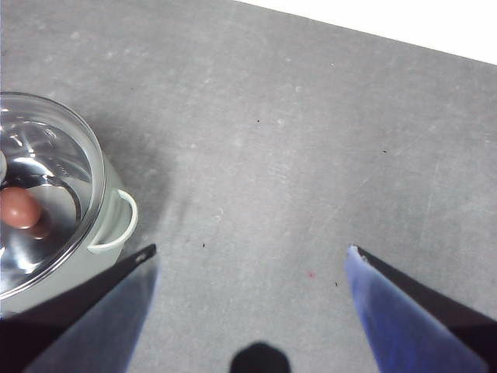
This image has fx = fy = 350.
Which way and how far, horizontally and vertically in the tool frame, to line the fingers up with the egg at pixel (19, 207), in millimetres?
Go 267 mm left and 96 mm down.
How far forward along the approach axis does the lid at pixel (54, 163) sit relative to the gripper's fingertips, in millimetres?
331 mm along the approach axis.
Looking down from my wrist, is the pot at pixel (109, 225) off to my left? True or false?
true
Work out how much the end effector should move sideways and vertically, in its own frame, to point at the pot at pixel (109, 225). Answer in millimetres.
Shift 158 mm left and 108 mm down.
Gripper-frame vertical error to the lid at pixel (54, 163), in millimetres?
Go 70 mm down.
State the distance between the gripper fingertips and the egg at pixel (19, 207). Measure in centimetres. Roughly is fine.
38 cm.
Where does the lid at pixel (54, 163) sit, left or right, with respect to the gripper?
Left.
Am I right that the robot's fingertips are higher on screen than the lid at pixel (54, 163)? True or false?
False.
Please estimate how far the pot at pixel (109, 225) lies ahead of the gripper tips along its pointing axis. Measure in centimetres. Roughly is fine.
I'd say 23 cm.
